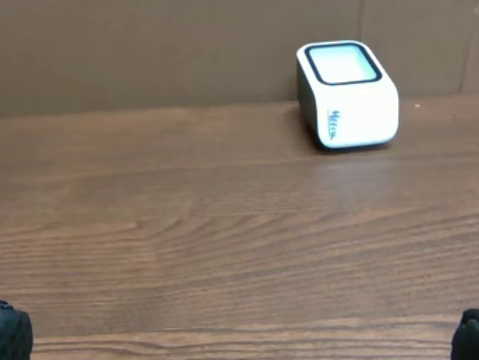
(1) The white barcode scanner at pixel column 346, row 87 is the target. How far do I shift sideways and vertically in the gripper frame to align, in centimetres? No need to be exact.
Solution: 11 right, then 6 down
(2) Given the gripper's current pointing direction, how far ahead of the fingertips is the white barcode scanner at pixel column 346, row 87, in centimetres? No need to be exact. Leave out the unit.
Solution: 39
